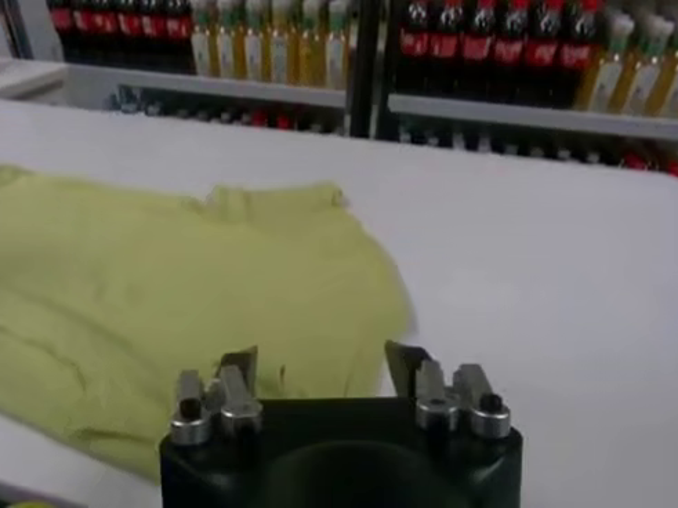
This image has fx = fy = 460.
Input: Quick one: depth of the point at (477, 312)?
Output: ~402mm
Input: Need to know if the point at (297, 225) is further from the camera than the point at (97, 334). Reply YES or NO.
Output: YES
Input: is the point at (191, 189) behind the point at (333, 47) depth-wise
Reply YES or NO.
Output: NO
Input: how far the point at (97, 334) from the point at (477, 312)
Output: ~314mm
Input: I need the actual distance from the point at (297, 225) to the point at (333, 47), not the on-screen one.
Output: ~791mm
Input: For the point at (508, 355) and the point at (526, 439), whose distance to the camera is larger?
Output: the point at (508, 355)
Input: How far are the point at (526, 439) and the point at (508, 355) from each other?
Output: ~74mm
